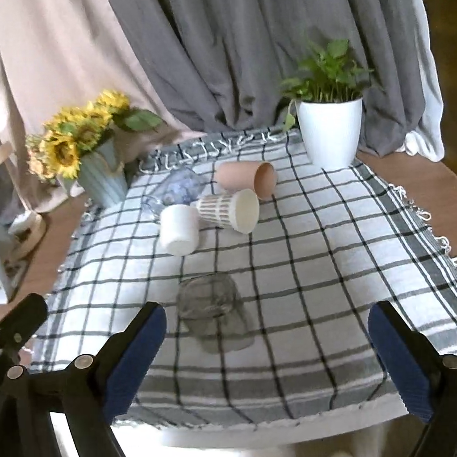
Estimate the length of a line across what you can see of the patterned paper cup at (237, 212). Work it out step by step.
Physical size: about 9.4 cm
Endpoints: (204, 218), (259, 209)
Size in the image = sqrt((259 - 204)^2 + (218 - 209)^2) = 56 px
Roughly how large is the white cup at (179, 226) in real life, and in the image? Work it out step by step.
Physical size: about 8.4 cm
Endpoints: (179, 204), (179, 256)
Size in the image = 256 - 204 = 52 px
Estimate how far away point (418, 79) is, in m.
0.456
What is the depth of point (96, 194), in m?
0.580
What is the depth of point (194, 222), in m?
0.433
